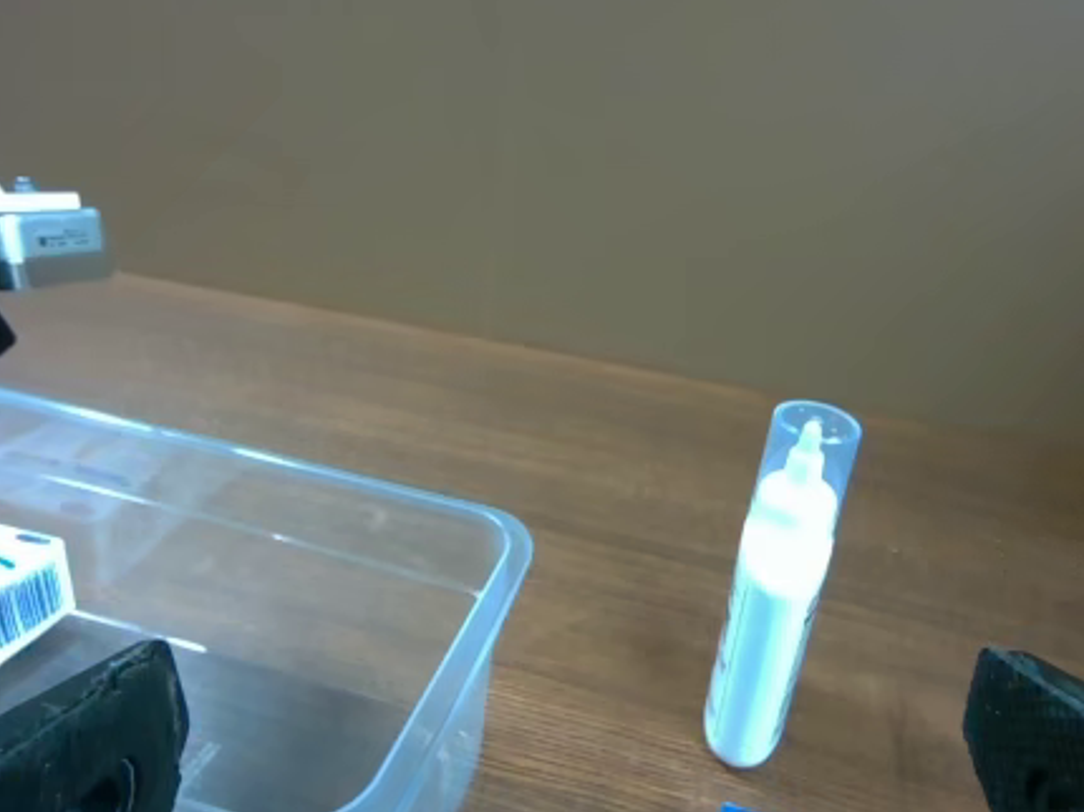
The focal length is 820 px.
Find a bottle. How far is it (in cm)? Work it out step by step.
Location: (810, 455)
Edge pixels: (736, 575), (817, 595)
Size in pixels = sqrt((817 - 736)^2 + (595 - 575)^2) = 83 px
Actual size ≈ 2.7 cm
Distance = focal length * actual size / size in pixels = 820 * 2.7 / 83 = 26.7 cm
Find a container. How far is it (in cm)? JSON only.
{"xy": [311, 704], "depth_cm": 31.3}
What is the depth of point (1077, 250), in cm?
52.0
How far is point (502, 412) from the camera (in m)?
0.542
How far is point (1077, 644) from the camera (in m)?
0.393
